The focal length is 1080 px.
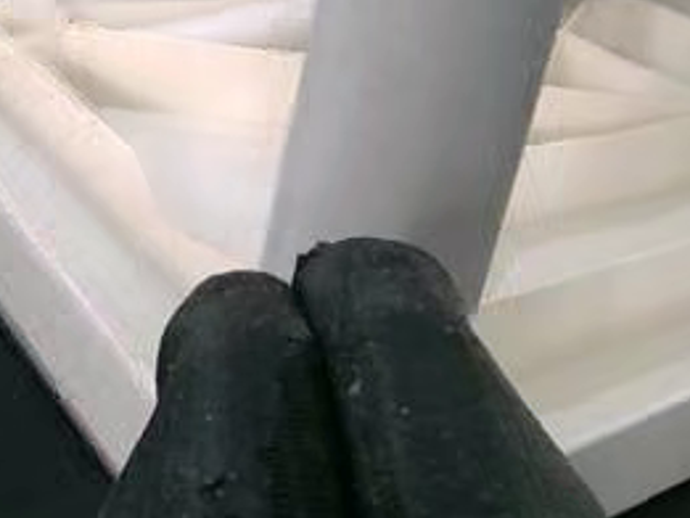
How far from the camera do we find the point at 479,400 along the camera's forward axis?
72 mm

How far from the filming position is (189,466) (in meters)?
0.066

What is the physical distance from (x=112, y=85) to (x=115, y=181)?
103 mm

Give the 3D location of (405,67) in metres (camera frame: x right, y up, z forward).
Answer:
(0.007, 0.022, 0.123)

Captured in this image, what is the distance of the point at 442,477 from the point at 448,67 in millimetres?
68

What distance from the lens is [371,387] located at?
7.3 centimetres

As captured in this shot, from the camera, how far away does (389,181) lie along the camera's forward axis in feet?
0.418

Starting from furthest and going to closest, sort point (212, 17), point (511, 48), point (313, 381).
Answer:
1. point (212, 17)
2. point (511, 48)
3. point (313, 381)

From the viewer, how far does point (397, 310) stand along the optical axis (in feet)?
0.266

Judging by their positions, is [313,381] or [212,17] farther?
[212,17]

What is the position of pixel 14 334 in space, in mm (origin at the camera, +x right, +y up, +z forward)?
(-84, -19, 267)

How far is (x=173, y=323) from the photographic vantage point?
0.089 m

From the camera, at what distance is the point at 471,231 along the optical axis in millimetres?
134

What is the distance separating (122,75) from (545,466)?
335mm

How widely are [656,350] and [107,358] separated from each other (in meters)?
0.136

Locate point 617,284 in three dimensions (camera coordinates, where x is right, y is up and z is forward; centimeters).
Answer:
(6.3, -0.6, 25.8)

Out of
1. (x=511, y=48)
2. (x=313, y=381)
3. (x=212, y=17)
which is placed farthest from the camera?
(x=212, y=17)

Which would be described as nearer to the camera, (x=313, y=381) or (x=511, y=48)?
(x=313, y=381)

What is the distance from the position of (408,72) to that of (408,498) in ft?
0.225

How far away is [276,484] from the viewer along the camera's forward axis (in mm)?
65

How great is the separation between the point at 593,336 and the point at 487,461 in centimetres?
19.9

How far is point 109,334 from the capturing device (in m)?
0.218
